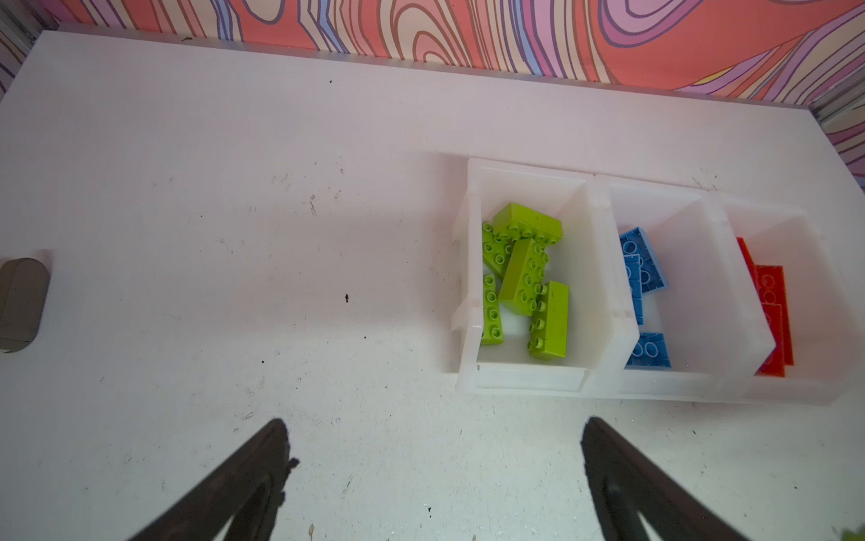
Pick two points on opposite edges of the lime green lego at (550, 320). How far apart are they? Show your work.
Real span ≈ 3.0 cm
Endpoints: (532, 319), (567, 321)
Apparent span = √((567 - 532)² + (321 - 319)²) = 35 px
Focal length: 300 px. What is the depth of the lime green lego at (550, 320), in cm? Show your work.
Distance = focal length · real span / apparent span = 300 · 3.0 / 35 = 25.7 cm
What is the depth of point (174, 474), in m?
0.222
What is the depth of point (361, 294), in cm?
29.0
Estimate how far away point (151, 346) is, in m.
0.248
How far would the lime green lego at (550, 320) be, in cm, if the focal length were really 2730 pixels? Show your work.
Distance = focal length · real span / apparent span = 2730 · 3.0 / 35 = 234.0 cm
